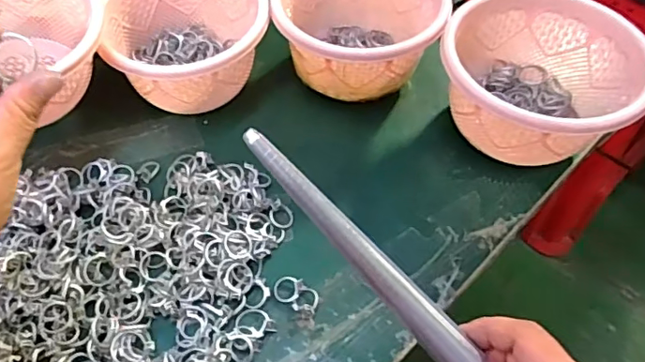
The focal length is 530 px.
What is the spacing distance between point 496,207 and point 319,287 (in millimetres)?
156

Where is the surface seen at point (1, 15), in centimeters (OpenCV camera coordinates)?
(-28.3, -14.6, 43.6)

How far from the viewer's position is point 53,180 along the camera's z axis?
41.2cm

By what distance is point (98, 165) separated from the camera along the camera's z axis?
43.8cm

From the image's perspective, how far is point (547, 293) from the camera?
45.66 inches

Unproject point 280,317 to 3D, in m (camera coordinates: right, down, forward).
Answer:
(-0.030, 0.096, 0.383)

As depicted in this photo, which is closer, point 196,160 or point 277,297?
point 277,297

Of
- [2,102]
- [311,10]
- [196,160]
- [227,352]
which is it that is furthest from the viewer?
[311,10]

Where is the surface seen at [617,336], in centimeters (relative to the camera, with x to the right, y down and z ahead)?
(56.4, 29.7, 112.9)

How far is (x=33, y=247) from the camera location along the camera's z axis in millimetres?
395

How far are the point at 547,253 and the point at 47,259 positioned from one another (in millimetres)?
1056

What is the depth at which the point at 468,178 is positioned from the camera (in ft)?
1.484

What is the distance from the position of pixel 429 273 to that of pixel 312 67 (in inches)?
7.47

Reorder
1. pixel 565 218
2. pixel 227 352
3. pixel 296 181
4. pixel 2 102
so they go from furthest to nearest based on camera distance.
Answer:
pixel 565 218 → pixel 227 352 → pixel 296 181 → pixel 2 102

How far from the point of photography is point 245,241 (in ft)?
1.323

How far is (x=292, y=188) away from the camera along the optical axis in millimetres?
292

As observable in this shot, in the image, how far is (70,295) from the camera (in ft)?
1.228

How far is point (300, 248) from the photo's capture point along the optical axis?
41.5cm

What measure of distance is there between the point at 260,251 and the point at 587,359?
3.194 feet

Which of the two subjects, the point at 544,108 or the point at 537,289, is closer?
the point at 544,108

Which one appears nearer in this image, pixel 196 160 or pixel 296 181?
pixel 296 181

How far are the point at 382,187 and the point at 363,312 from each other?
4.01 inches

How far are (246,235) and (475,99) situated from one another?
19.9 centimetres
